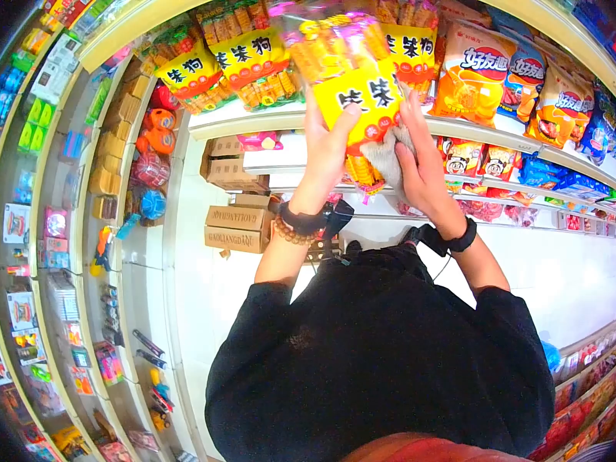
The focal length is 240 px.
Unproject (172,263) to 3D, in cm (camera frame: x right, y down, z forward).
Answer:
(-114.1, 27.1, 175.0)

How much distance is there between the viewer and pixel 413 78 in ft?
1.042

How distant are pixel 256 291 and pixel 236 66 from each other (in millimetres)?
410

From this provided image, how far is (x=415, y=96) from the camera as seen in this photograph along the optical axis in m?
0.263

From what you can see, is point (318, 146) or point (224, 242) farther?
point (224, 242)

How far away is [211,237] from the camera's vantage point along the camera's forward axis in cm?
134.8

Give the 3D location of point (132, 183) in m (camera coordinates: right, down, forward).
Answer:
(-1.369, -0.377, 1.452)

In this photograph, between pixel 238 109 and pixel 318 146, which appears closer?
pixel 318 146

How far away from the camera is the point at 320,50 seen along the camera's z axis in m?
0.196

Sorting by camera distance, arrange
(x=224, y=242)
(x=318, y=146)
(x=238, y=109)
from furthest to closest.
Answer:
1. (x=224, y=242)
2. (x=238, y=109)
3. (x=318, y=146)

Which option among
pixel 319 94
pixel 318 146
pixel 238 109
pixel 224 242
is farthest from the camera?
pixel 224 242

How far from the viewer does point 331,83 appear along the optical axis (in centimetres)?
22.4

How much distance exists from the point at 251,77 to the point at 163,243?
170.3 centimetres

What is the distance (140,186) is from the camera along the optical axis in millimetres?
1489

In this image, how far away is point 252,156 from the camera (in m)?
0.825

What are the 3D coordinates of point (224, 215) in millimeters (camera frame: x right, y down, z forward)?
(-493, -92, 1333)

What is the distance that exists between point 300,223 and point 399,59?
0.320 metres

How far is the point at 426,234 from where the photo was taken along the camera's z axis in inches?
14.70

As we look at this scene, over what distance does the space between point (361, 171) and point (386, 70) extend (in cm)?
14.4

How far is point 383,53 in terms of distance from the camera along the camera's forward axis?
214 millimetres

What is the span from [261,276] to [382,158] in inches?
10.91

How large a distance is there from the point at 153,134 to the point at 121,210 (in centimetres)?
60.4
